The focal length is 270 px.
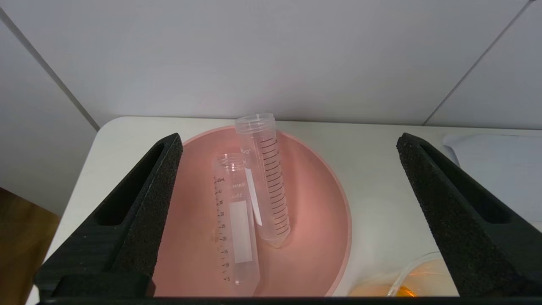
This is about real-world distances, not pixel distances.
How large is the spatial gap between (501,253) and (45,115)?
0.416 m

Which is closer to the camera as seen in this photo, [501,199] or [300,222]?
[300,222]

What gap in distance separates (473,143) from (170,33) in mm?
343

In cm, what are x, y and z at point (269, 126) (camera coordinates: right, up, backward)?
(0.1, 2.0, -22.7)

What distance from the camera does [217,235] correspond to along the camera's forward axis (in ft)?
0.808

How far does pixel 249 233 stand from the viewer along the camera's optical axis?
22.5cm

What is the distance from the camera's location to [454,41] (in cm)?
23.4

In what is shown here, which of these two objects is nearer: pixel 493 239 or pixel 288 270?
pixel 493 239

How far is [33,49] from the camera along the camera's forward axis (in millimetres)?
234

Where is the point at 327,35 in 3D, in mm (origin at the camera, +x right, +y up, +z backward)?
(50, 96, -226)

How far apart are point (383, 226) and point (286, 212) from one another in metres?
0.105

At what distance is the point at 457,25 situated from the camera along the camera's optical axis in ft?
0.723

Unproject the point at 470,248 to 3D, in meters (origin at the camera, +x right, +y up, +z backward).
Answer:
(0.056, -0.027, -0.075)

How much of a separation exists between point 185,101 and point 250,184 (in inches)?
5.02

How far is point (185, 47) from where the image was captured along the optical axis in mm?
234

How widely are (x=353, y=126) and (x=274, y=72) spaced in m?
0.125

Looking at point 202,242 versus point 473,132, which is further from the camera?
point 473,132

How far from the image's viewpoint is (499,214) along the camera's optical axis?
76 millimetres

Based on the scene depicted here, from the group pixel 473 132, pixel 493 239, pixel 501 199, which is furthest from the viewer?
pixel 473 132

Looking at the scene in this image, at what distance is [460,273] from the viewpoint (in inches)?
3.13

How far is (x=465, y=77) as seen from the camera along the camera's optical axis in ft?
0.886

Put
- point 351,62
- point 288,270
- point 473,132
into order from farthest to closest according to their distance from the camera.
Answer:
1. point 473,132
2. point 351,62
3. point 288,270

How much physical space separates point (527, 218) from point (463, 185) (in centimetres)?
27.7
